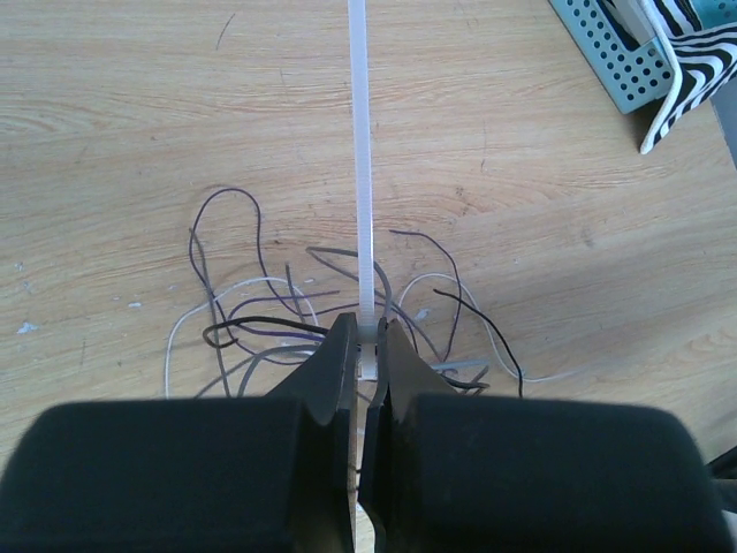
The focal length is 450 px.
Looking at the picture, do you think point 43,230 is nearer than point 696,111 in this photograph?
Yes

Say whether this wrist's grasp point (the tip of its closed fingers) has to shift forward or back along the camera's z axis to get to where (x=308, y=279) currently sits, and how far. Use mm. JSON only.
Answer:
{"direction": "forward", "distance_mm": 226}

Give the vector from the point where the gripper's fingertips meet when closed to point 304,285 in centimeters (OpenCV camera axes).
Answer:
(-4.7, -1.2, 22.4)

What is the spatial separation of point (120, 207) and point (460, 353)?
0.31m

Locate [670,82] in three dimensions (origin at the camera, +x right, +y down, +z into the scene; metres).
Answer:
(0.328, -0.212, 0.485)

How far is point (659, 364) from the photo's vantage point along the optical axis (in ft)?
1.63

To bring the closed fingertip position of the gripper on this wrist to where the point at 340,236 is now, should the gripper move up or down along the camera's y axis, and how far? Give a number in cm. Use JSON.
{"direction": "up", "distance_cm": 5.3}

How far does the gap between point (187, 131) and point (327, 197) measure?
0.12 metres

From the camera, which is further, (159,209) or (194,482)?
(159,209)

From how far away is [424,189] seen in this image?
17.02 inches

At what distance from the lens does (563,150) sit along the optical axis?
1.661 ft

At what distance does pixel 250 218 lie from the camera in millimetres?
368

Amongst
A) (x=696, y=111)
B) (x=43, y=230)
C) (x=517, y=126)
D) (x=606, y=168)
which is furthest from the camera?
(x=696, y=111)

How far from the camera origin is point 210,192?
361mm

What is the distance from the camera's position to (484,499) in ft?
0.10

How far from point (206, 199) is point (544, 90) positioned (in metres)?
0.40

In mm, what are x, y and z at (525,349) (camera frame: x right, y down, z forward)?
(153, 70, 439)

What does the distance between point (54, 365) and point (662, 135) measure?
0.66m

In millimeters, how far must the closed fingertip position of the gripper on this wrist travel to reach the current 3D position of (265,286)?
227

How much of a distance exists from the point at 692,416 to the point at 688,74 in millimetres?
372

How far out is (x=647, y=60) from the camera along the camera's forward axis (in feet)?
1.61

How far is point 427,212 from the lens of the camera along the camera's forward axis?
42.9cm

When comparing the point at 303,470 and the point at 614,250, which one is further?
the point at 614,250

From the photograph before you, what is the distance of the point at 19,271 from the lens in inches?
12.02

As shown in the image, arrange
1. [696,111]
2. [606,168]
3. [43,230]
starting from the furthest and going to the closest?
[696,111], [606,168], [43,230]

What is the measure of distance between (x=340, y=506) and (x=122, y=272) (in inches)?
12.57

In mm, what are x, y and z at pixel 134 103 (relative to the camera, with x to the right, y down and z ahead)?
(-186, -138, 353)
